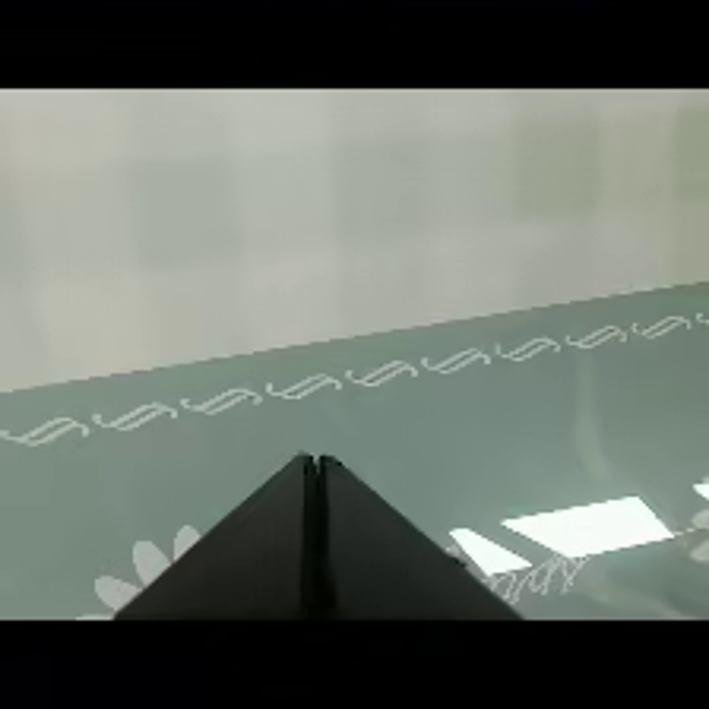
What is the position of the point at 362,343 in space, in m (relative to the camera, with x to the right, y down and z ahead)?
(0.014, -0.010, 0.324)

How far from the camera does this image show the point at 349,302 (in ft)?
1.04

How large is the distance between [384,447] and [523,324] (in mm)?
84

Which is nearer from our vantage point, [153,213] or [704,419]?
[153,213]

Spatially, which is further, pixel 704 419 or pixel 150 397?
pixel 704 419

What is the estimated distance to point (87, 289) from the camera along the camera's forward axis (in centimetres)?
28.9

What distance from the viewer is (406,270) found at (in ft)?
1.05

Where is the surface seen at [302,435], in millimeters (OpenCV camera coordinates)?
(-12, 30, 328)

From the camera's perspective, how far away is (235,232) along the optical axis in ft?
0.98

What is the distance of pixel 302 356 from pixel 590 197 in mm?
144

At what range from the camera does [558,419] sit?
1.179ft

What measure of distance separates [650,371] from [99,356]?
0.25 m

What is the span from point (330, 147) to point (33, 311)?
0.13m

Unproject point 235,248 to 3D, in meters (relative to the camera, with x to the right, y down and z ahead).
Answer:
(-0.037, -0.047, 0.299)

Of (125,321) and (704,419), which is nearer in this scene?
(125,321)

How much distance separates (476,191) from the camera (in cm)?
31.8

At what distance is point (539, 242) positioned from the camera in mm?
332

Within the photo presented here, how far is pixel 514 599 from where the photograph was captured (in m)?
0.38

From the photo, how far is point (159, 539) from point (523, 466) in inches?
6.72

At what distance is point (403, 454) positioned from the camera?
343 mm

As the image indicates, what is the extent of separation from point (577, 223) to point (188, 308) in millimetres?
173
